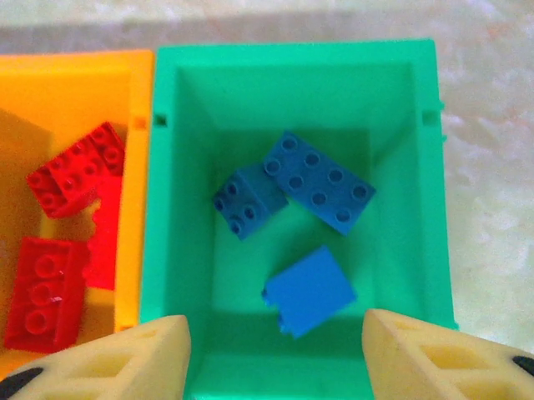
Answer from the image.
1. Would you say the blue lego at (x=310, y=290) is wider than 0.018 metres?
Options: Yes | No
Yes
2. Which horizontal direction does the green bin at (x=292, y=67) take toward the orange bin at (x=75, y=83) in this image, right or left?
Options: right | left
left
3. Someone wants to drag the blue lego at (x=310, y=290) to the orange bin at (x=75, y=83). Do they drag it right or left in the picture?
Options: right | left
left
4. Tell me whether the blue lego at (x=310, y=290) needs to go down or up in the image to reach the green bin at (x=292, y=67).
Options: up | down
up
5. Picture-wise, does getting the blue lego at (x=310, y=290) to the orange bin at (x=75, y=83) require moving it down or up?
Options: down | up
up
